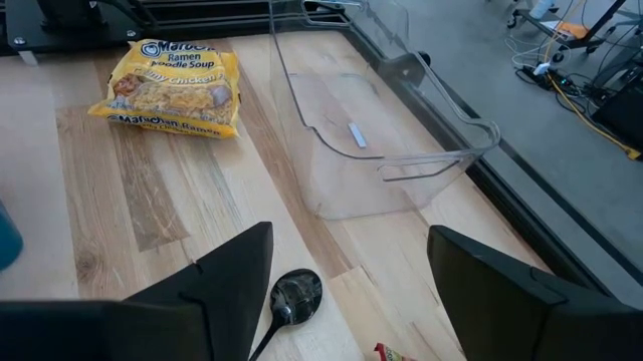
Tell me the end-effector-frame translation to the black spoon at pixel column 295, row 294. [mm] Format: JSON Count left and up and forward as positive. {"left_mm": 32, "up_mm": -121, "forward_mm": 118}
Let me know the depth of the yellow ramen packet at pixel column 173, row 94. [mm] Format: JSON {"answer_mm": 320}
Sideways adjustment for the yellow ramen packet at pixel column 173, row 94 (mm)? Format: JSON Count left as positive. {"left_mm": 158}
